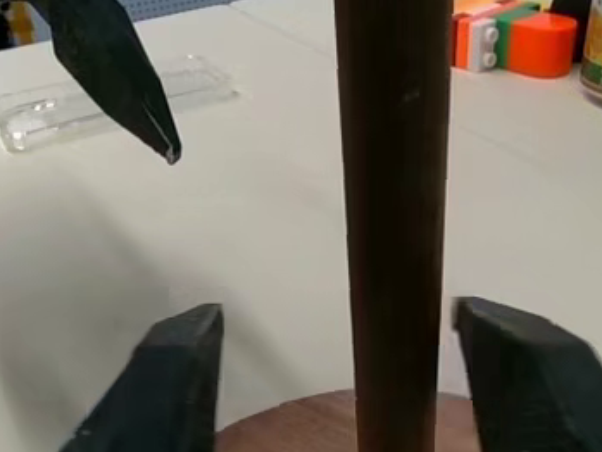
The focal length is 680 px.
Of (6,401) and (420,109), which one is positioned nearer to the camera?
(420,109)

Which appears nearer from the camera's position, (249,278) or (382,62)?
(382,62)

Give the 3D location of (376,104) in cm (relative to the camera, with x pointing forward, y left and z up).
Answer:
(8.1, -0.9, 1.4)

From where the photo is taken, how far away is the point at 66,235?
306 millimetres

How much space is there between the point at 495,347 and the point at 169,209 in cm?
24.5

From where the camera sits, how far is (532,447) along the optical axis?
0.253 feet

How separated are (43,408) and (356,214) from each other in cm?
16.3

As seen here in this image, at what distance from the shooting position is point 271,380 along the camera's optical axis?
0.698ft

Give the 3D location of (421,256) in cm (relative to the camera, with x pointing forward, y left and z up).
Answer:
(8.8, -1.5, -0.4)

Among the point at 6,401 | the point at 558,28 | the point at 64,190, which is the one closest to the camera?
the point at 6,401

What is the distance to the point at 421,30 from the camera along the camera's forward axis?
78 millimetres

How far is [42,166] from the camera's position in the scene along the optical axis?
373mm

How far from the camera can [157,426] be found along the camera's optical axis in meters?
0.068

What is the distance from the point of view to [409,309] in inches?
3.59

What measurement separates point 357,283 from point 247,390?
12.7 cm

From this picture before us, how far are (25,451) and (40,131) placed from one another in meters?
0.263

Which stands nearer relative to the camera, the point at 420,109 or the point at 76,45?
the point at 420,109

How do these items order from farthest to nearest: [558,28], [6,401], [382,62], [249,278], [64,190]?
[558,28], [64,190], [249,278], [6,401], [382,62]

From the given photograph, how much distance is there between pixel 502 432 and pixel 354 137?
4.3 centimetres

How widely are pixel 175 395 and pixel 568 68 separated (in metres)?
0.425

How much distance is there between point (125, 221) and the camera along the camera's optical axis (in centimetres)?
31.4

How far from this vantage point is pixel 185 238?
297 millimetres

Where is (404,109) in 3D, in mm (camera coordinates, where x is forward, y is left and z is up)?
(81, -12, 14)
